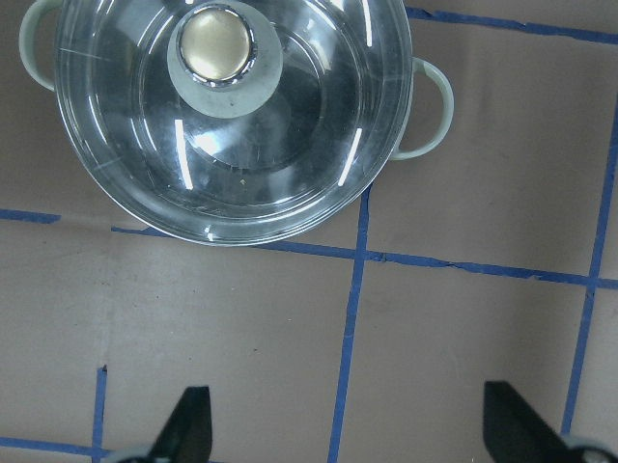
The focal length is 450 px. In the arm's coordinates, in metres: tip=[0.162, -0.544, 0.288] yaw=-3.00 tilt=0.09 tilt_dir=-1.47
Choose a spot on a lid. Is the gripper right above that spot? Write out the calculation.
Lid: at (179, 139)
Going straight down, the gripper lands at: (323, 284)
Error right in the picture: about -0.125 m
Error up in the picture: about 0.137 m
Picture right, in the arm's axes = (cos(yaw), sin(yaw)) = (cos(-3.00), sin(-3.00)) = (-0.990, -0.141)
Picture up, in the arm's axes = (-sin(yaw), cos(yaw)) = (0.141, -0.990)
Move = error right * picture right + error up * picture up = -0.125 * (-0.990, -0.141) + 0.137 * (0.141, -0.990) = (0.143, -0.118) m
New position = tip + move = (0.162, -0.544) + (0.143, -0.118) = (0.305, -0.662) m
Distance to move = sqrt(0.143^2 + (-0.118)^2) = 0.185 m
Lined up (within 0.02 m)? 0.185 >= 0.02, so no
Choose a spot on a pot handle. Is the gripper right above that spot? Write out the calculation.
Pot handle: at (423, 68)
Going straight down, the gripper lands at: (323, 284)
Error right in the picture: about 0.069 m
Error up in the picture: about 0.167 m
Picture right, in the arm's axes = (cos(yaw), sin(yaw)) = (cos(-3.00), sin(-3.00)) = (-0.990, -0.141)
Picture up, in the arm's axes = (-sin(yaw), cos(yaw)) = (0.141, -0.990)
Move = error right * picture right + error up * picture up = 0.069 * (-0.990, -0.141) + 0.167 * (0.141, -0.990) = (-0.045, -0.175) m
New position = tip + move = (0.162, -0.544) + (-0.045, -0.175) = (0.117, -0.719) m
Distance to move = sqrt((-0.045)^2 + (-0.175)^2) = 0.181 m
Lined up (within 0.02 m)? 0.181 >= 0.02, so no
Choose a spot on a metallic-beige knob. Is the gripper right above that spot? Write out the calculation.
Metallic-beige knob: at (215, 42)
Going straight down, the gripper lands at: (323, 284)
Error right in the picture: about -0.059 m
Error up in the picture: about 0.158 m
Picture right, in the arm's axes = (cos(yaw), sin(yaw)) = (cos(-3.00), sin(-3.00)) = (-0.990, -0.141)
Picture up, in the arm's axes = (-sin(yaw), cos(yaw)) = (0.141, -0.990)
Move = error right * picture right + error up * picture up = -0.059 * (-0.990, -0.141) + 0.158 * (0.141, -0.990) = (0.081, -0.148) m
New position = tip + move = (0.162, -0.544) + (0.081, -0.148) = (0.243, -0.692) m
Distance to move = sqrt(0.081^2 + (-0.148)^2) = 0.169 m
Lined up (within 0.02 m)? 0.169 >= 0.02, so no
